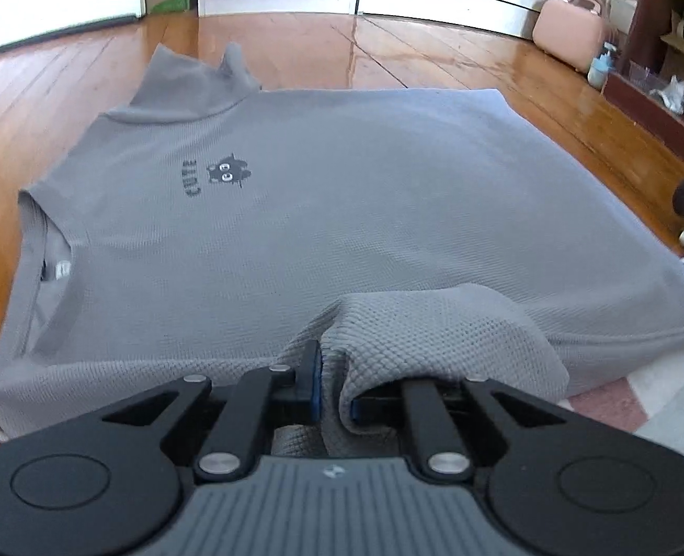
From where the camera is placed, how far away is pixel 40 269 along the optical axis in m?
0.270

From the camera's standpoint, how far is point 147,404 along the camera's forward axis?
8.0cm

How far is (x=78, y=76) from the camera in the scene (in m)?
0.600

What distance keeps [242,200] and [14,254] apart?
0.243 meters

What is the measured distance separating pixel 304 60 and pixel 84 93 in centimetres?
42.0

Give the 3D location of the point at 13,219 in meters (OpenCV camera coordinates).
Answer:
(-0.358, -0.064, 0.310)

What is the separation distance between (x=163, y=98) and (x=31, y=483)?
58.3cm

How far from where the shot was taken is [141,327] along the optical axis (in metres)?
0.255

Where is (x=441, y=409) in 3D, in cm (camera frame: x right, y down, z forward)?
(2.2, 2.9, 8.2)

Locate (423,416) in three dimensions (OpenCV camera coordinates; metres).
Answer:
(0.018, 0.030, 0.080)

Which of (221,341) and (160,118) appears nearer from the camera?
(221,341)

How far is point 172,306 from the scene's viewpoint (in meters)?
0.271

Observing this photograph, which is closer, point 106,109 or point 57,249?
point 57,249

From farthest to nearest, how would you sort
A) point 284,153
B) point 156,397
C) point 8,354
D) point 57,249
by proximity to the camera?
point 284,153 → point 57,249 → point 8,354 → point 156,397

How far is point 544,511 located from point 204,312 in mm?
260

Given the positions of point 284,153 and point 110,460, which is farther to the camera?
point 284,153

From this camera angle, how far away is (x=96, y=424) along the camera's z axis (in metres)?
0.067

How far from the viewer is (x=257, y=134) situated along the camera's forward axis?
0.454 m

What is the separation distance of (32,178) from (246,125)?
290 millimetres

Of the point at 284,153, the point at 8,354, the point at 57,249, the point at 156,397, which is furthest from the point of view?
the point at 284,153

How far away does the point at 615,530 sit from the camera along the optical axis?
0.135ft

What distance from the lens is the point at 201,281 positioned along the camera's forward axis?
0.291 meters

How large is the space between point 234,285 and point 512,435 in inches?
9.99
